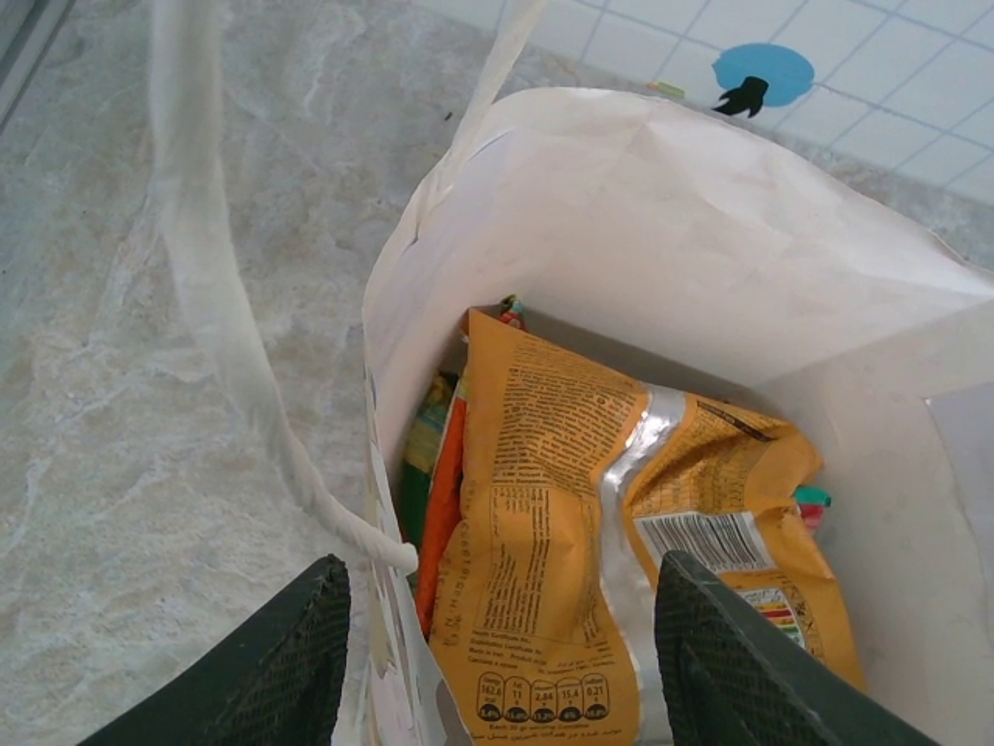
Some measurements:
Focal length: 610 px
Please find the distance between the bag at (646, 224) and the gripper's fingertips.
13.3 cm
